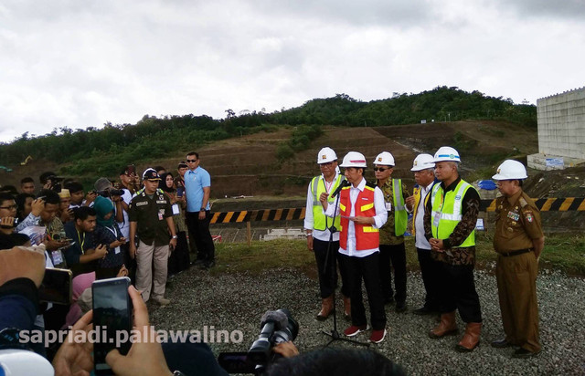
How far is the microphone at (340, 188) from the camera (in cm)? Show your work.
Edge pixels: (330, 197), (350, 182)
True span parallel to the image plane ≈ 26.4 cm
Span in the image = √((350 - 330)² + (197 - 182)²) = 25 px
Focal length ≈ 410 px
Depth = focal length · true span / span in the image = 410 · 26.4 / 25 = 433.0 cm
